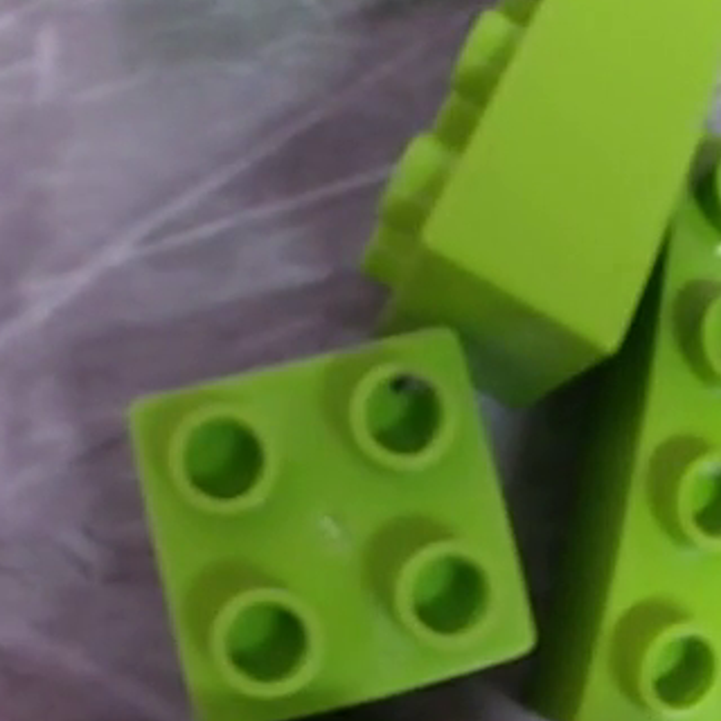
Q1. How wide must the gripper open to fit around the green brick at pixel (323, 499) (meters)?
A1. Roughly 0.03 m.

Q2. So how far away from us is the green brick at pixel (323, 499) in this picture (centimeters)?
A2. It's roughly 8 cm from the lens.

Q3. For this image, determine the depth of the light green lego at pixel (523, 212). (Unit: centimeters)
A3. Approximately 8 cm.

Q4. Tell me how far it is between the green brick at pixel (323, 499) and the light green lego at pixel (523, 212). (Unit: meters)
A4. About 0.03 m apart.

